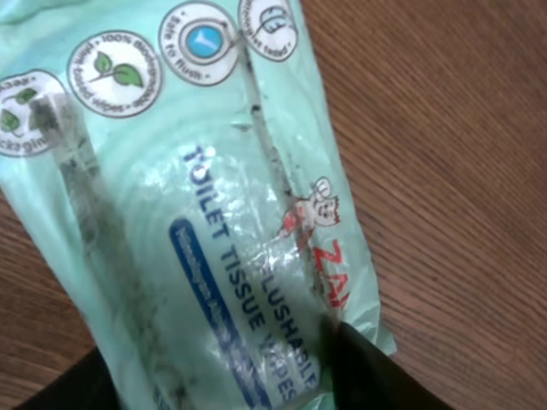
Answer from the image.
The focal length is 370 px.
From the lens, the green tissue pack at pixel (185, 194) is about 70 millimeters away.
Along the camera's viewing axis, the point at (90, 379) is 61 millimeters out.
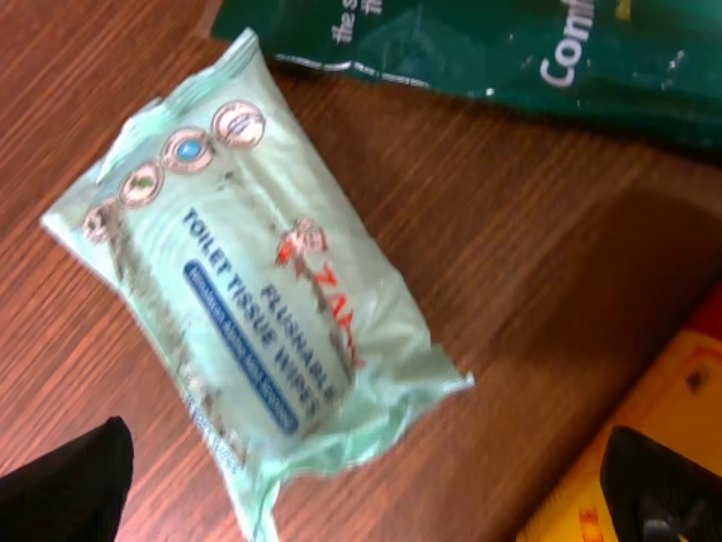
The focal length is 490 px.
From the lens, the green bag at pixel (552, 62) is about 139 millimeters away.
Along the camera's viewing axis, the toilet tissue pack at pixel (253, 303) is 122 millimeters out.
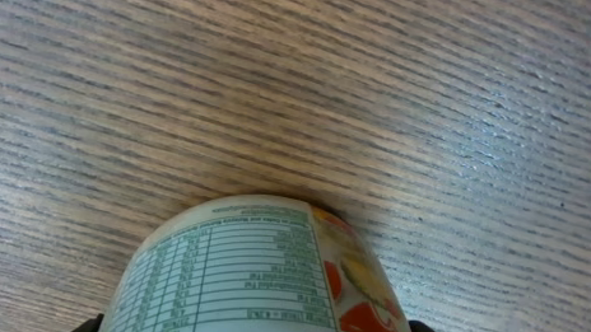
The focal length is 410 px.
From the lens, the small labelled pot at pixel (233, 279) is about 68 millimeters away.
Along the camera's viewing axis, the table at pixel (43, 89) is 82 millimeters out.
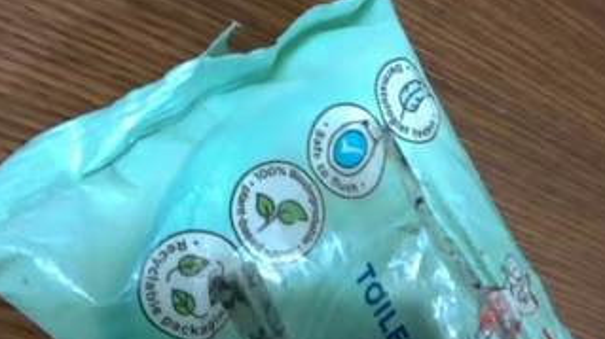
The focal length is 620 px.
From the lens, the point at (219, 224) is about 88 millimeters away.
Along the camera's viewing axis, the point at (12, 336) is 97 millimeters out.
